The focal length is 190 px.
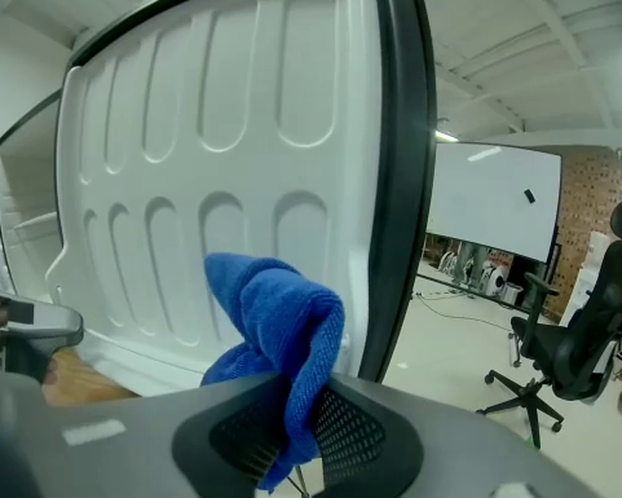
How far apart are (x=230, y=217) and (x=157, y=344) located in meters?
0.187

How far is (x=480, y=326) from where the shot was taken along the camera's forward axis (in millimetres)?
1592

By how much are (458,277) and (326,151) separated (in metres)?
3.473

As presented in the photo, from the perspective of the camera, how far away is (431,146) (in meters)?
0.104

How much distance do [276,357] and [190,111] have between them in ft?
0.588

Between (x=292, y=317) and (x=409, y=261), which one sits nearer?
(x=292, y=317)

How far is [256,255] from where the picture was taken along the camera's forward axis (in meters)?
0.142

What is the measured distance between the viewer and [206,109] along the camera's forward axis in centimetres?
12.1

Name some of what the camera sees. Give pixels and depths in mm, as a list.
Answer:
- door panel [211, 142]: 127 mm
- cloth [274, 325]: 81 mm

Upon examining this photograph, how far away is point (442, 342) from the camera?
142.2 centimetres

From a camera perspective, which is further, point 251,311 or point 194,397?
point 251,311

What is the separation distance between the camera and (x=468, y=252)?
2.547 metres

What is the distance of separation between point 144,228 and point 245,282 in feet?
0.435

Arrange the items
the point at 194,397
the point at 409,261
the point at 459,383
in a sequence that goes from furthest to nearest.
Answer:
1. the point at 459,383
2. the point at 409,261
3. the point at 194,397

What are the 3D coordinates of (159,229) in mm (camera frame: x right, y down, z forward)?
(-130, -20, 145)

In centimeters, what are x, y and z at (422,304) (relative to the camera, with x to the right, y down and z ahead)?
(133.0, 63.2, 208.5)

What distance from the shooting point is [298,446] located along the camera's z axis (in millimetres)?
72

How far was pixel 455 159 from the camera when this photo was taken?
1.520 meters
